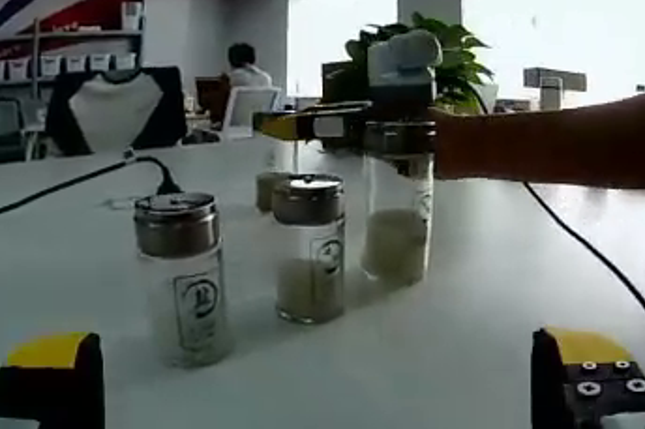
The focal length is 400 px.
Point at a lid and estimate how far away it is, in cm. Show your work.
Pixel: (310, 199)
Edge pixels: (272, 199), (342, 199)
Apparent size = 342 - 272 = 70 px
Real size: about 4.1 cm
Distance = focal length * real size / apparent size = 400 * 4.1 / 70 = 23.4 cm
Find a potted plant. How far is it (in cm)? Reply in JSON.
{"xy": [460, 72], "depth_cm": 90.5}
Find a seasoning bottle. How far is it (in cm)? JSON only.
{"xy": [177, 227], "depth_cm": 17.4}
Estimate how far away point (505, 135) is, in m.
0.322
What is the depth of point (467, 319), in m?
0.232
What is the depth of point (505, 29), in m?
2.298
